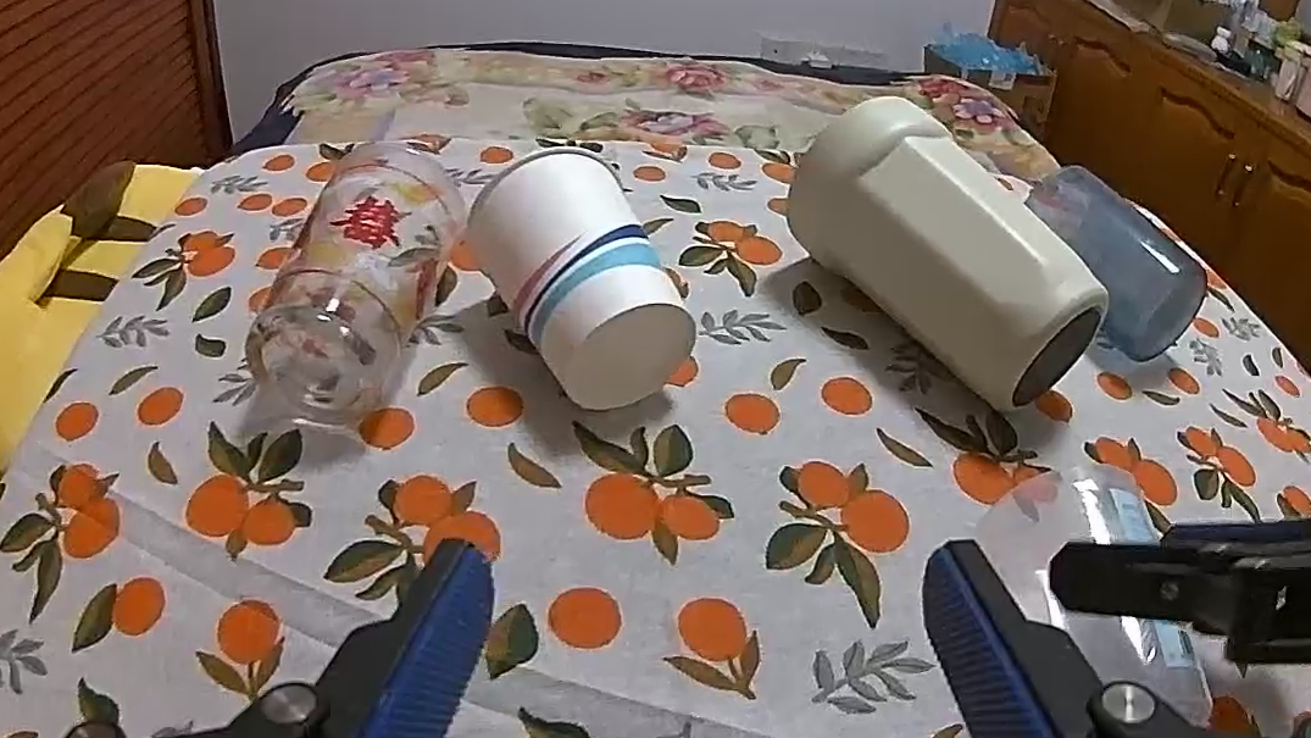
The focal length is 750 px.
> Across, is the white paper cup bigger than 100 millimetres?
no
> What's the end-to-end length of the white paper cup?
about 103 millimetres
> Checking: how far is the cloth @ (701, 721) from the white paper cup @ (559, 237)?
about 166 millimetres
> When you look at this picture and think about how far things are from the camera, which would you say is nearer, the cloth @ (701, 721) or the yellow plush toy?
the cloth
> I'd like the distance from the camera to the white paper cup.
about 258 millimetres
